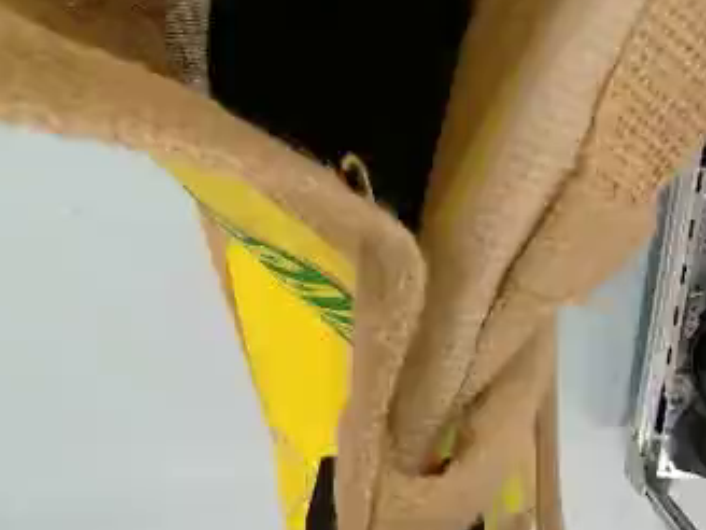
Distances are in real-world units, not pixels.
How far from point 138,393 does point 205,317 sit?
0.502 ft

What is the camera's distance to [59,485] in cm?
76.0

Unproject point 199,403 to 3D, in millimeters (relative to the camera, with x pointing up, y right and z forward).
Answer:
(-197, -216, 720)

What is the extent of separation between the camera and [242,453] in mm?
732

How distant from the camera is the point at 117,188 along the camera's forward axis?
2.194 ft

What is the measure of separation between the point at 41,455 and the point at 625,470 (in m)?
0.868

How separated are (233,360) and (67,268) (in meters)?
0.234

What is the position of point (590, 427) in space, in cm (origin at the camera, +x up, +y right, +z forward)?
(-23.3, 34.5, 69.4)

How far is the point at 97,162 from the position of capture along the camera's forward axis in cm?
66.5

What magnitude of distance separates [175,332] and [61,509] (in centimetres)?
36.1

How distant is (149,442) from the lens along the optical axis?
73.7cm

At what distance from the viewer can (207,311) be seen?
2.272ft

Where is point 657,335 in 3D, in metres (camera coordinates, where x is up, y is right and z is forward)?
(-0.084, 0.372, 0.597)

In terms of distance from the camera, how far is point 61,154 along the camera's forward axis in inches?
26.44

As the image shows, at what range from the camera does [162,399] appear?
0.721 meters

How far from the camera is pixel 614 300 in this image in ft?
2.171

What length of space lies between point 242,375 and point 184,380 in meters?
0.079

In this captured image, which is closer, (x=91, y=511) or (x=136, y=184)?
(x=136, y=184)

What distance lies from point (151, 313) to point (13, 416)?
26.9 centimetres
